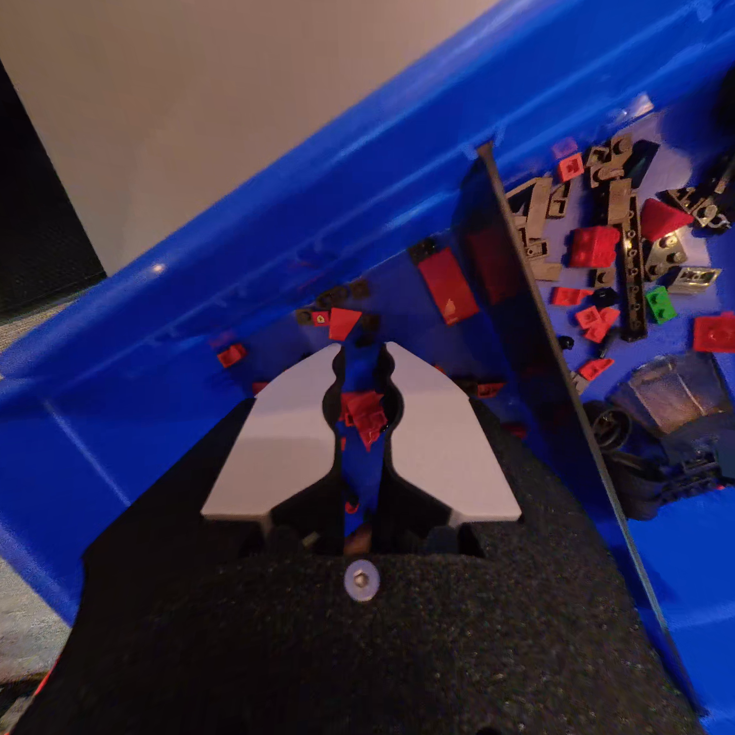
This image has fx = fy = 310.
I want to know how far the spot at pixel (413, 311) is from the camera. Give it in cm.
Answer:
15.0 centimetres.
I want to know how far the spot at pixel (132, 415) is from the camera. Give it in cm.
Answer:
11.3 centimetres.
I want to know how far the spot at pixel (298, 49) is from the camera. Give it in cm.
Answer:
12.5 centimetres.
